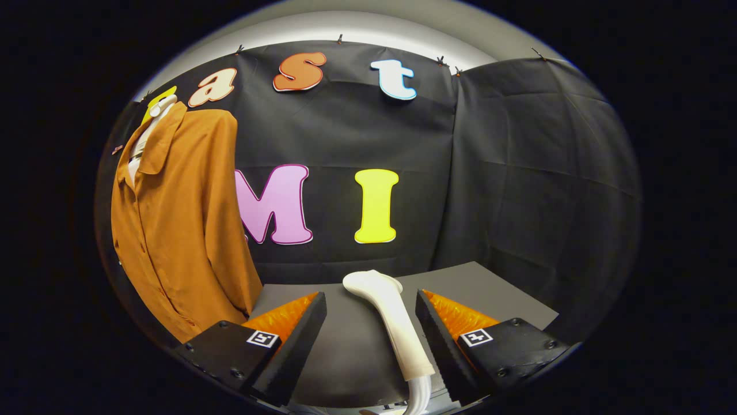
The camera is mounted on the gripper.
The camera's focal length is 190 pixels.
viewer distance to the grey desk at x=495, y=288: 29.2 cm
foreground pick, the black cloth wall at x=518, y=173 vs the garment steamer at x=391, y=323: the garment steamer
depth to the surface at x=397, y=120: 65.0 cm
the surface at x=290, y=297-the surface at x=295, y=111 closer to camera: the surface at x=290, y=297
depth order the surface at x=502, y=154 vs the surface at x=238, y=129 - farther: the surface at x=502, y=154
